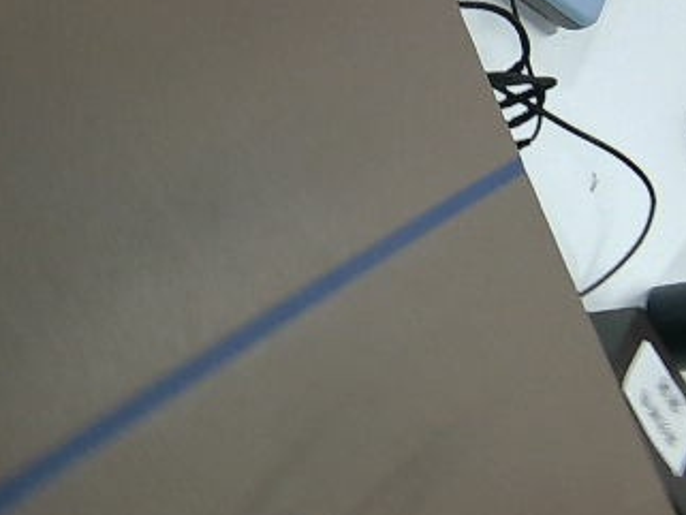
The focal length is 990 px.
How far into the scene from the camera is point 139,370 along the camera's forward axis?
1.295 feet

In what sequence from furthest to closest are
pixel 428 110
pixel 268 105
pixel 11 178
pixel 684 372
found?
1. pixel 684 372
2. pixel 428 110
3. pixel 268 105
4. pixel 11 178

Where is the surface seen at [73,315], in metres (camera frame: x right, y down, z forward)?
(-0.104, 0.022, 0.379)

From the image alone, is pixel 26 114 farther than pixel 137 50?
No

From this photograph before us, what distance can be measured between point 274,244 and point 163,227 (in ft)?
0.19

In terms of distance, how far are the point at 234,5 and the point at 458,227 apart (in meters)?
0.17

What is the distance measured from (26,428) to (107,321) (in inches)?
2.04

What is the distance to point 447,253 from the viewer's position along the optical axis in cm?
52.3

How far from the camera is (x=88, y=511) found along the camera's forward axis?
372mm

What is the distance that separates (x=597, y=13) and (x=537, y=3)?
0.05 m

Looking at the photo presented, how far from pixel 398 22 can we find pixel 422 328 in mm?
163

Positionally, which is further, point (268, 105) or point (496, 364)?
point (496, 364)

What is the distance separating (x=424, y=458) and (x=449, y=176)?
14.9 cm

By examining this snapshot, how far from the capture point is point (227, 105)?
1.453 feet

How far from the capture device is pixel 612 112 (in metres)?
0.83

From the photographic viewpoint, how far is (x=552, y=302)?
574 millimetres

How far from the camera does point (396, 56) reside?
1.707ft

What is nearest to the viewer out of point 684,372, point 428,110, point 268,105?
point 268,105

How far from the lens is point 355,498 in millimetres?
458

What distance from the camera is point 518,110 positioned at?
68.3 centimetres

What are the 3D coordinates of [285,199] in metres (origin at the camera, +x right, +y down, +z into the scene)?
(-0.027, -0.027, 0.457)

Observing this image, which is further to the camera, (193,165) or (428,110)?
(428,110)

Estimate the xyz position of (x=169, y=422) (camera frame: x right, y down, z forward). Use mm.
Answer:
(-70, 66, 400)
